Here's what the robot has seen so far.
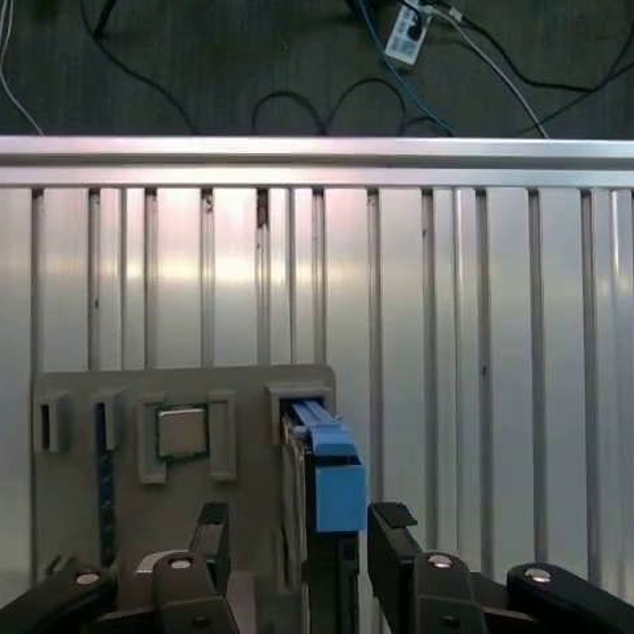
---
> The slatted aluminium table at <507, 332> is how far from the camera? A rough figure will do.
15 inches
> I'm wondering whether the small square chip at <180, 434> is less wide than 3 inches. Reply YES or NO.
YES
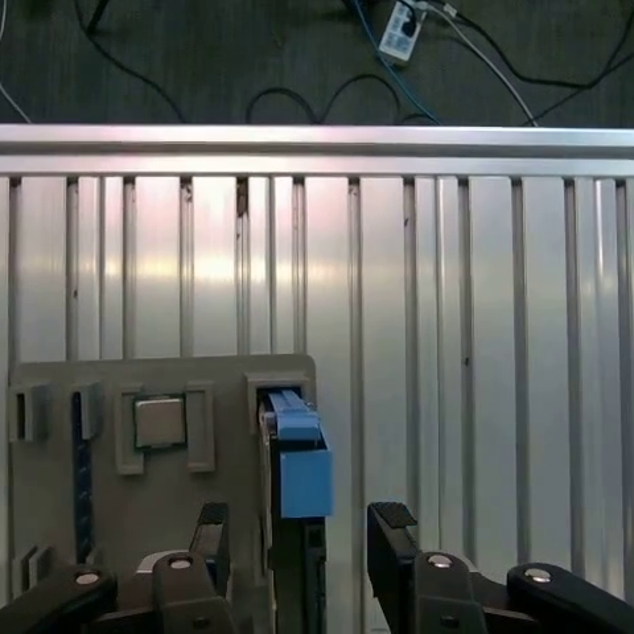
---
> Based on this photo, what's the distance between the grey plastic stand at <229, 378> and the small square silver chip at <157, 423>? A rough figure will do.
2 inches
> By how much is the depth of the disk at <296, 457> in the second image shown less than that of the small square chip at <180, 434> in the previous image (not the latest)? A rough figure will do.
6 inches
